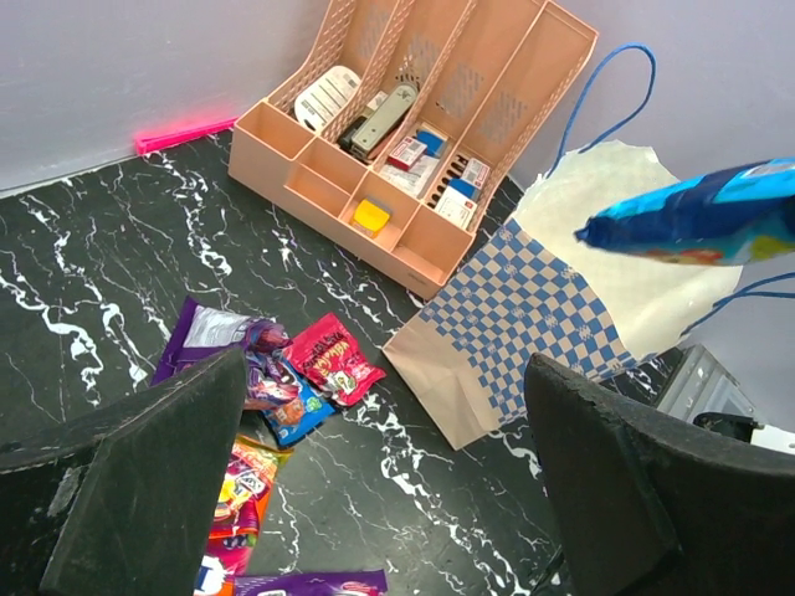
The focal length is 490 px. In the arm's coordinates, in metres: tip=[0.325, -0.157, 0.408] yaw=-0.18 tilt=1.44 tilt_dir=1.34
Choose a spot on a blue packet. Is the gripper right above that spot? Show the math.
Blue packet: at (727, 216)
Going straight down, the gripper lands at: (233, 521)
Gap right in the image ≈ 0.248 m
Gap up in the image ≈ 0.156 m
Image right, in the arm's axes = (cos(yaw), sin(yaw)) = (cos(-0.18), sin(-0.18)) = (0.984, -0.179)
Image up, in the arm's axes = (-sin(yaw), cos(yaw)) = (0.179, 0.984)
Move = gap right × image right + gap up × image up = 0.248 × (0.984, -0.179) + 0.156 × (0.179, 0.984) = (0.272, 0.109) m
New position = tip + move = (0.325, -0.157) + (0.272, 0.109) = (0.597, -0.048) m
Distance to move = √(0.272² + 0.109²) = 0.293 m
Lined up (within 0.02 m)? 0.293 ≥ 0.02, so no
